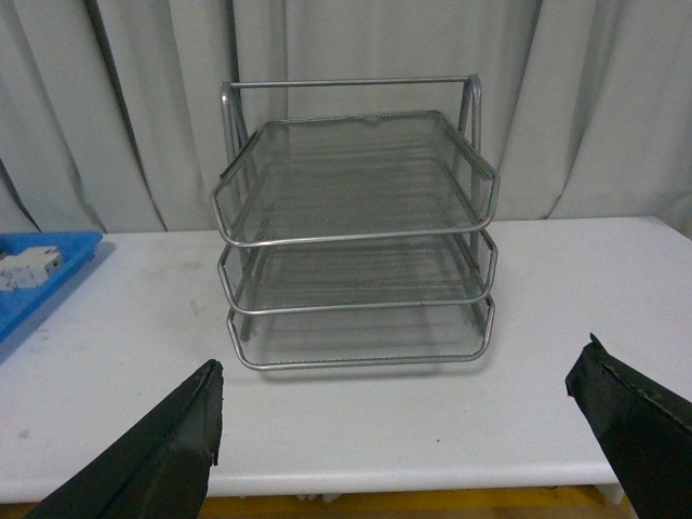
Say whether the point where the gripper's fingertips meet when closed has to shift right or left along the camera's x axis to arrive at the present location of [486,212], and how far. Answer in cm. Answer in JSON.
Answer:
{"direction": "right", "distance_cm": 11.6}

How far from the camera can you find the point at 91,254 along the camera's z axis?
2.191 ft

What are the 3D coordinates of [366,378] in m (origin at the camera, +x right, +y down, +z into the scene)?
(0.021, 0.121, 0.456)

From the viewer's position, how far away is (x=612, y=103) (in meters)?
0.620

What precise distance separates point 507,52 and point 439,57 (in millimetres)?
94

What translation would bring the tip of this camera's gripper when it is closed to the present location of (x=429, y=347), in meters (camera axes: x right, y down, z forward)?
(0.088, 0.073, 0.394)

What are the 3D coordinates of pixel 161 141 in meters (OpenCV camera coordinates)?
(-0.283, -0.189, 0.655)

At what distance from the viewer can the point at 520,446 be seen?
1.250 ft

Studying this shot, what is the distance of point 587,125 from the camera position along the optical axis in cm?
64.6

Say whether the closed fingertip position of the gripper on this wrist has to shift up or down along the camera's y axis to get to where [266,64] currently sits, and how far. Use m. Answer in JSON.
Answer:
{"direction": "up", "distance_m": 0.302}

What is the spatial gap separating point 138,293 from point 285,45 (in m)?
0.401

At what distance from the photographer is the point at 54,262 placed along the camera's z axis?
0.619m

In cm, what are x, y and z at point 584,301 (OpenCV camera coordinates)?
(31.2, 4.8, 56.1)

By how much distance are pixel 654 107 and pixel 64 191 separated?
36.39 inches

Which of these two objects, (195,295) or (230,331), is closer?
(230,331)

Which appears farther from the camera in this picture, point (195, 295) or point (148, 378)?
point (195, 295)

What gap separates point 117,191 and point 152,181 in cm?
7.0

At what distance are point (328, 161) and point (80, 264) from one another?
16.15 inches

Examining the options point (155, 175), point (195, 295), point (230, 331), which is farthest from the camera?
point (155, 175)

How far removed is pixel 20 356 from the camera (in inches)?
19.56

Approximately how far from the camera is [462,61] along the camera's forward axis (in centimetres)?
60.2

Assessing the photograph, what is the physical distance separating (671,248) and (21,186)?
104.9 centimetres

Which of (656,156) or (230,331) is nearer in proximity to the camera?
(230,331)

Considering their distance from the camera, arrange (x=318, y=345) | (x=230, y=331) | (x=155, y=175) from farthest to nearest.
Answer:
(x=155, y=175), (x=318, y=345), (x=230, y=331)

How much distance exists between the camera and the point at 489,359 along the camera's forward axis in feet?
1.560

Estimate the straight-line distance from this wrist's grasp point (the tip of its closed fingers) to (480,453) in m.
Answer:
0.329

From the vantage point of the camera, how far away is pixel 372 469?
0.365 meters
